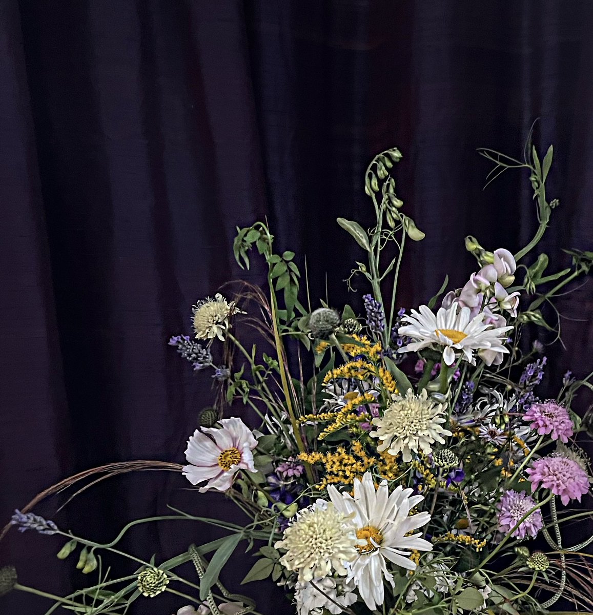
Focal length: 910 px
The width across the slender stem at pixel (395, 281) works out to 3 mm.
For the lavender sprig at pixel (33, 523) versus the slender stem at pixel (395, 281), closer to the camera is the lavender sprig.
